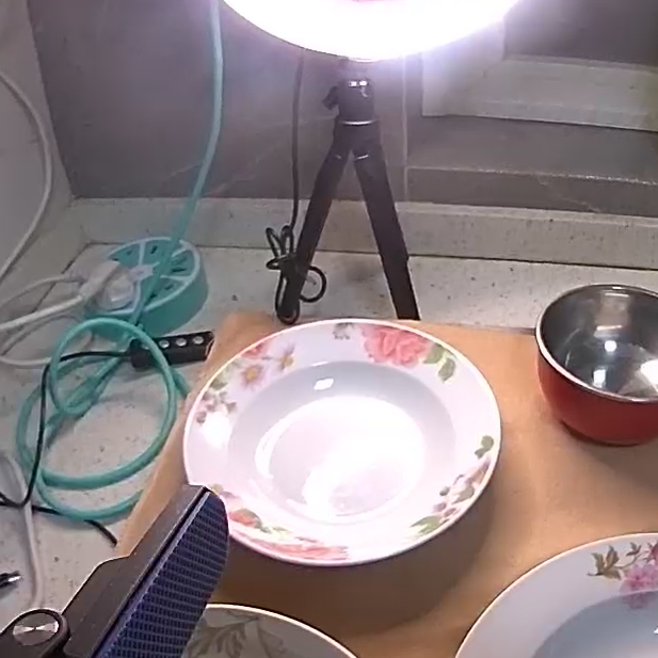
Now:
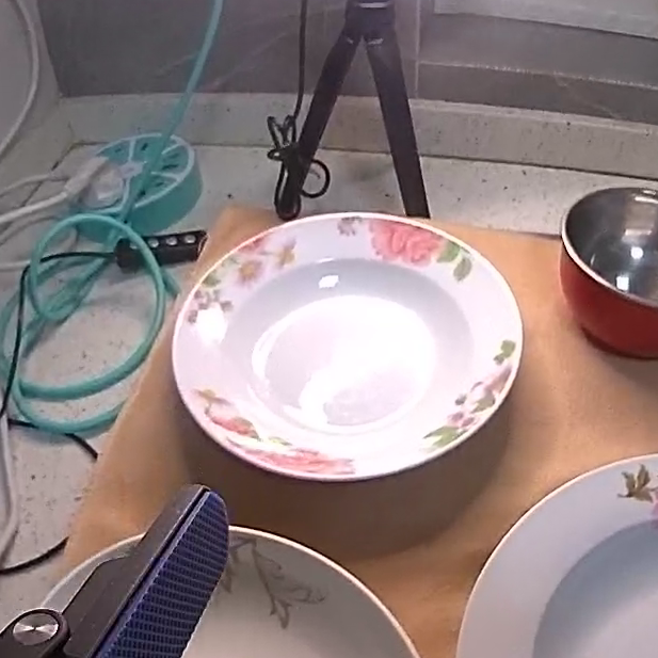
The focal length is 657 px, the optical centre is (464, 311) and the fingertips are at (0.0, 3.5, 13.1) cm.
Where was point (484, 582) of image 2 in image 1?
[465, 654]
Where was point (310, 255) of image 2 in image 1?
[308, 359]
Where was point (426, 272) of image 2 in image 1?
[413, 373]
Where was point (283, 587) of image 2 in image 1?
out of view
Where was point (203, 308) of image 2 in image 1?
[210, 410]
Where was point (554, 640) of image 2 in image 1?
out of view
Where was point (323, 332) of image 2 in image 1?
[320, 430]
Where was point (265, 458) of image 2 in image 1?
[267, 545]
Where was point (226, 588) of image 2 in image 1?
[234, 657]
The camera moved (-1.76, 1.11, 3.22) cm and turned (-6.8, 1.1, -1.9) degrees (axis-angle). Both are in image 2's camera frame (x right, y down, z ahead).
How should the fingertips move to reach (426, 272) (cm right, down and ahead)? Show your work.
Match in image 1: (413, 373)
Lens distortion: small
Without the rotation = (413, 373) rotated by (6.8, -1.1, 1.9) degrees = (400, 293)
Parallax in x = 400 - 426 = -26 px
Pixels from centre = 400 - 464 = -64 px
Depth = (focal length × move right - pixels from centre × move ahead) / parallax = (657 × (-1.76) - (-64) × 3.22) / (-26) = (-1156.32 - (-206.08)) / (-26) = -950.24 / (-26) = 36.5 cm
Right of the camera = (x - centre x) × depth / focal length = (426 - 464) × 36.5 / 657 = -2.1 cm
Down from the camera = (y - centre y) × depth / focal length = (272 - 311) × 36.5 / 657 = -2.2 cm
From the fingertips = (right, down, depth) - fingertips = (-2.1, -2.2, 36.5) - (0.0, 3.5, 13.1) = (-2.1, -5.7, 23.4) cm
If I closed now, would that point be between the fingertips? no
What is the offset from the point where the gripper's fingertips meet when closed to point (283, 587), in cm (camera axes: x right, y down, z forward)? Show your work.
Match in image 1: out of view, so can't triangulate
Estimated depth ≈ 24.6 cm
Right of the camera ≈ -7.5 cm
Down from the camera ≈ 11.3 cm
From the fingertips = (right, down, depth) - fingertips = (-7.5, 11.3, 24.6) - (0.0, 3.5, 13.1) = (-7.5, 7.8, 11.5) cm
If I closed now, would that point be between the fingertips? no
